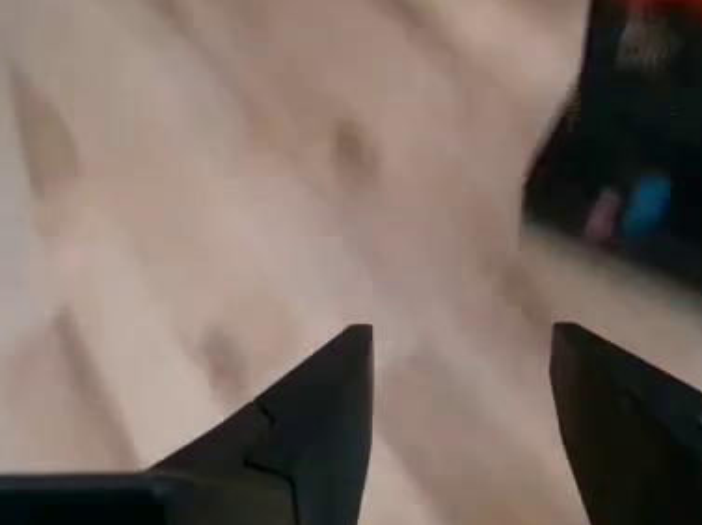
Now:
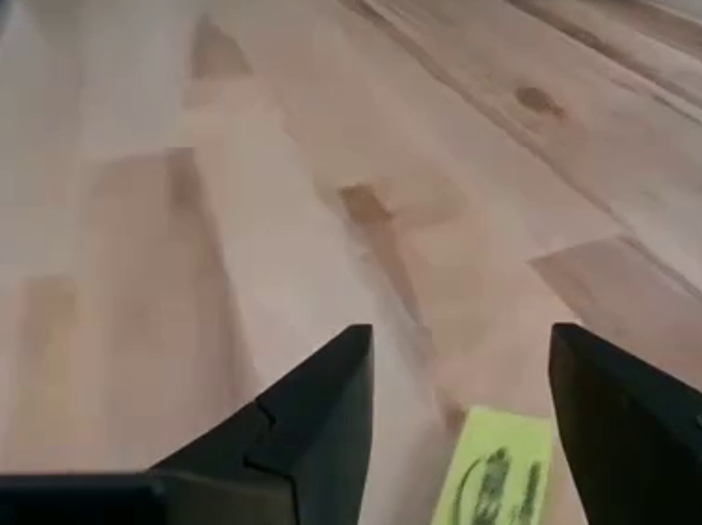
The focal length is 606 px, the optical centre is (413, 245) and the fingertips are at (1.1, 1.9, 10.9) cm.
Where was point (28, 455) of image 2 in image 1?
out of view
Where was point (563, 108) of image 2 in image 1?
[376, 152]
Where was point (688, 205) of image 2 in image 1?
[474, 290]
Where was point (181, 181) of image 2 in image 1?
[73, 357]
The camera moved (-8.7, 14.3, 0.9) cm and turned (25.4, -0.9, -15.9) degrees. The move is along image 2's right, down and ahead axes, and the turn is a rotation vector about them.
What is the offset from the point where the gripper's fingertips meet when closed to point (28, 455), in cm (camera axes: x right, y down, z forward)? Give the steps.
Same point in image 1: out of view, so can't triangulate
Depth ~ 13.6 cm
Right of the camera ~ -8.8 cm
Down from the camera ~ 4.8 cm
Offset = (right, down, depth) - fingertips = (-8.8, 4.8, 13.6) - (1.1, 1.9, 10.9) = (-9.9, 2.9, 2.7) cm
Would the fingertips close on that exact spot? no
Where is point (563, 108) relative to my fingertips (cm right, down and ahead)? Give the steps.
Same point in image 1: (376, 152)
Lens distortion: small
Without the rotation = (376, 152) rotated by (-25.4, 0.9, 15.9) degrees = (374, 417)
Shift in y = 417 - 108 = 309 px
Pixels from centre = 417 - 245 = 172 px
Depth = (focal length * move down - pixels from centre * move ahead) / shift = (606 * 14.3 - 172 * 0.9) / 309 = (8665.8 - 154.8) / 309 = 8511 / 309 = 27.5 cm
Right of the camera = (x - centre x) * depth / focal length = (563 - 413) * 27.5 / 606 = 6.8 cm
Down from the camera = (y - centre y) * depth / focal length = (108 - 245) * 27.5 / 606 = -6.2 cm
Offset = (right, down, depth) - fingertips = (6.8, -6.2, 27.5) - (1.1, 1.9, 10.9) = (5.7, -8.1, 16.6) cm
Would the fingertips close on that exact spot? no
